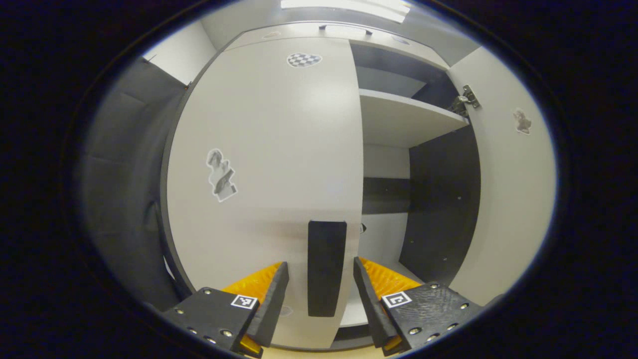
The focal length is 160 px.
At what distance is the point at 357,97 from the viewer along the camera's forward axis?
158 millimetres

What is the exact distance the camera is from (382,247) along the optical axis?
450 millimetres

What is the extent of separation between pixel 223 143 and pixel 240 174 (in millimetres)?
49

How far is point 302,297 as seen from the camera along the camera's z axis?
0.148m

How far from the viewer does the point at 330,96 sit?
15.7 centimetres

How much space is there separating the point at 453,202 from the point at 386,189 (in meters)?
0.211

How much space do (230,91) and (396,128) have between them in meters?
0.321

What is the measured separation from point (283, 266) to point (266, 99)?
20.9 cm

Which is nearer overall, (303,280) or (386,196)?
(303,280)

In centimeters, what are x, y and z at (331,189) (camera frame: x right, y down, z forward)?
(1.3, 0.9, 15.3)

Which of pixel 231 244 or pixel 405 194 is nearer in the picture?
pixel 231 244

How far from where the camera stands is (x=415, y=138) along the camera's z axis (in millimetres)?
338

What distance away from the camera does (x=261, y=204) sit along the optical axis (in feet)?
0.497

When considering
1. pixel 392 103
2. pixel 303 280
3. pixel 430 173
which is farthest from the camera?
pixel 430 173

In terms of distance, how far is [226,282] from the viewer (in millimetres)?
148

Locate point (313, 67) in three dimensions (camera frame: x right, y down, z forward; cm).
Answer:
(-0.6, -17.2, 15.9)

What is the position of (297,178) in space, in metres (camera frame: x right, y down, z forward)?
(-0.019, -0.004, 0.153)

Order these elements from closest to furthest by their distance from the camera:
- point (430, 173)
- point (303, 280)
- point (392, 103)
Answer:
point (303, 280) < point (392, 103) < point (430, 173)

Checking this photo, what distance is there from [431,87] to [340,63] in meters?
0.280

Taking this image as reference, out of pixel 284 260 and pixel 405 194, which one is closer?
pixel 284 260

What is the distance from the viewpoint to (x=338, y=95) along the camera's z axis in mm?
157

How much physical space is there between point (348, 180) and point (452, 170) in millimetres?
283

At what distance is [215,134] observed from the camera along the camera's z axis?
0.500 ft
